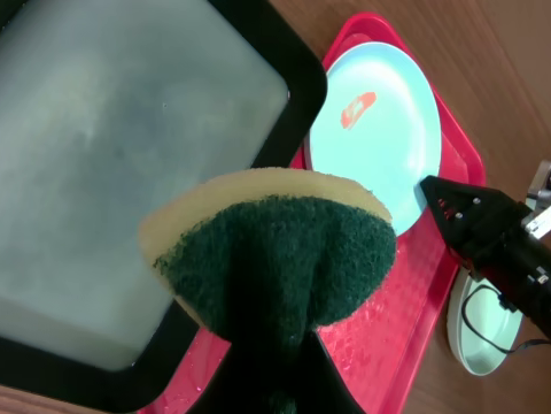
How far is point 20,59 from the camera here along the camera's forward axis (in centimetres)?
20.8

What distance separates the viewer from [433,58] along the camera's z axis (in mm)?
425

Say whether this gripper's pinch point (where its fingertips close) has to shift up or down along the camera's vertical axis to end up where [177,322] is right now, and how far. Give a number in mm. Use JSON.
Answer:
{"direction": "down", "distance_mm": 45}

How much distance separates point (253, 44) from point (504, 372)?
626 millimetres

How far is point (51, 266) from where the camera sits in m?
0.22

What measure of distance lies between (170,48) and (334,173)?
0.565ft

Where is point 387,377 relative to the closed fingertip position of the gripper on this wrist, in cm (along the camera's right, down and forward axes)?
(12.5, 15.8, 32.0)

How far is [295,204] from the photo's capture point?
74 mm

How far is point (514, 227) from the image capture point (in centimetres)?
31.7

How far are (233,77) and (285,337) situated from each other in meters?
0.24

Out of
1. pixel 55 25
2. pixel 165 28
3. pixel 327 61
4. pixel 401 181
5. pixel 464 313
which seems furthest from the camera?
pixel 464 313

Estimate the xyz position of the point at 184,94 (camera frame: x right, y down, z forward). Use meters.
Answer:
(-0.064, -0.078, 0.261)

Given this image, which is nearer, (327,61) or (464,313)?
(327,61)

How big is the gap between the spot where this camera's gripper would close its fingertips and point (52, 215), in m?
0.19

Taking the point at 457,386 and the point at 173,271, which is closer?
the point at 173,271

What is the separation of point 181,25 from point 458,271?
437 millimetres

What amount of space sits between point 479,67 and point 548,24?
0.09m

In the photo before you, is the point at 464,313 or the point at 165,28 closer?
the point at 165,28

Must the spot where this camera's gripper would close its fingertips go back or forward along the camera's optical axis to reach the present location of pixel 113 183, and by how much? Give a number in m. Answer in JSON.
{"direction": "forward", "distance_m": 0.144}

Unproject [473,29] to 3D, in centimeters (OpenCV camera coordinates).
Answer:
(25.3, -22.6, 46.8)

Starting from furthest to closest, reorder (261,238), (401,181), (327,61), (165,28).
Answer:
(401,181) → (327,61) → (165,28) → (261,238)

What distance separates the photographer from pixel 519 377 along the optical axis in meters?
0.62

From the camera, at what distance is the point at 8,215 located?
21.0 cm

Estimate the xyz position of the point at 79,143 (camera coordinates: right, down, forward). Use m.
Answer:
(-0.119, -0.039, 0.227)

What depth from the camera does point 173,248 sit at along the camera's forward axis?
74 mm

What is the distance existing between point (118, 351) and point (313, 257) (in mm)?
220

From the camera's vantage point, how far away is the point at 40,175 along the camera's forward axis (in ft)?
0.71
